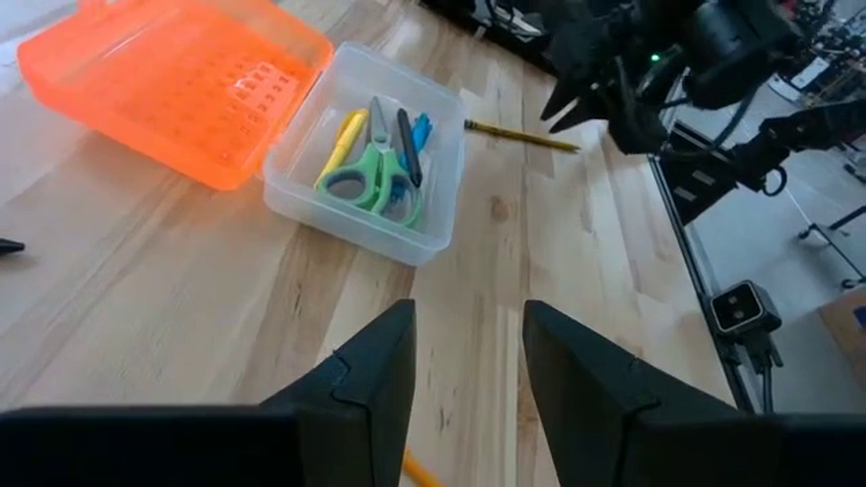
### If this photo were printed on thin paper and held up to a light, would the pencil at (x=474, y=126) look to the left or right of the orange lid at (x=184, y=75) when seen from the back?
left

### Which side of the orange lid at (x=184, y=75) would I tap, left or right as seen in the image, to move it farther from the pencil at (x=474, y=126)?
right

### Suppose the picture is rotated 360 degrees. Which side of the gripper would the yellow pen at (x=356, y=119) then be on, right or left?
left

